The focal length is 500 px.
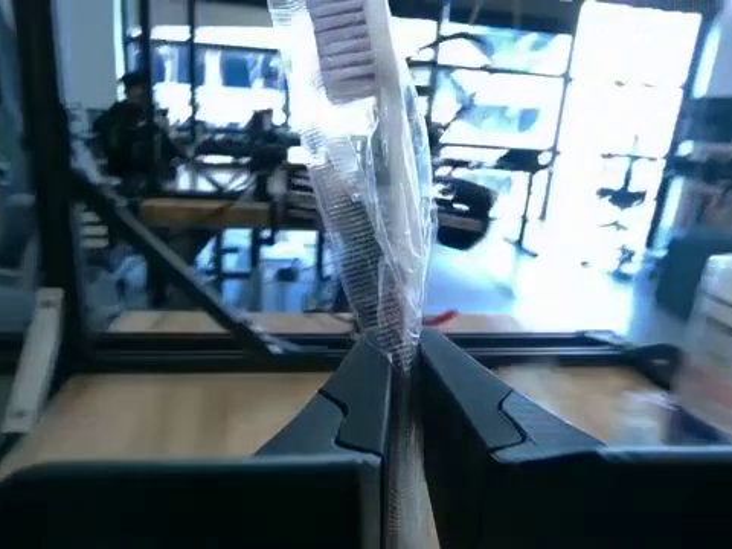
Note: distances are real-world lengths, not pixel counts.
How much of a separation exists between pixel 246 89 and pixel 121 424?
343.3 centimetres

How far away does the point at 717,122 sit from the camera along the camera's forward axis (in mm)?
3663

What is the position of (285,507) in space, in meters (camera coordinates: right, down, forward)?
(-0.006, 0.016, 0.035)

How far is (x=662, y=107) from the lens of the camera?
415.3 centimetres

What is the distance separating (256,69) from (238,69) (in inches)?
5.08

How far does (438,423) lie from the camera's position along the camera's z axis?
3.21 inches

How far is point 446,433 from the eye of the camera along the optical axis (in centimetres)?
7.8

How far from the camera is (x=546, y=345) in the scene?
70.5cm

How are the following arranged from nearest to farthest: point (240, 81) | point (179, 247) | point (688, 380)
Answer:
point (688, 380) < point (179, 247) < point (240, 81)

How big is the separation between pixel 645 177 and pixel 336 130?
482.6 centimetres

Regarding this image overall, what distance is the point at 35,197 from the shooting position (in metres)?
0.503

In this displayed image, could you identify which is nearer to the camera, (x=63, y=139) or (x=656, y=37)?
(x=63, y=139)

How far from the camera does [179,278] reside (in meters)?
0.565

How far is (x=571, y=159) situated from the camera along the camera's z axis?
176.67 inches

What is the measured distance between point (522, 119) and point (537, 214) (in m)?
0.870

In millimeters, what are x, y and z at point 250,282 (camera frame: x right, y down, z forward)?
(-627, 45, 2703)

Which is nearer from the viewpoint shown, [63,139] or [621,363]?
[63,139]
